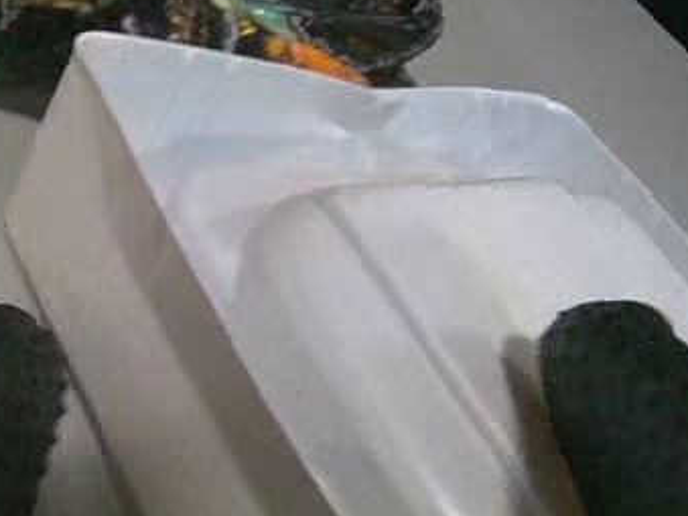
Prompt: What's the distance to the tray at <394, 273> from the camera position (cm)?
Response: 10.7 centimeters

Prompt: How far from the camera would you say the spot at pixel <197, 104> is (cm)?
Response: 12.0 centimeters

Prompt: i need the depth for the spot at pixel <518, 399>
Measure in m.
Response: 0.104 meters

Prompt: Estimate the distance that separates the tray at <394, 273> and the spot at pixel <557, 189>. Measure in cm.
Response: 6.7 centimeters

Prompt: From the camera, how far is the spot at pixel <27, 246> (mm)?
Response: 109 millimeters

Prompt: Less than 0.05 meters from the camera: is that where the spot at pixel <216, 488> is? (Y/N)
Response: N

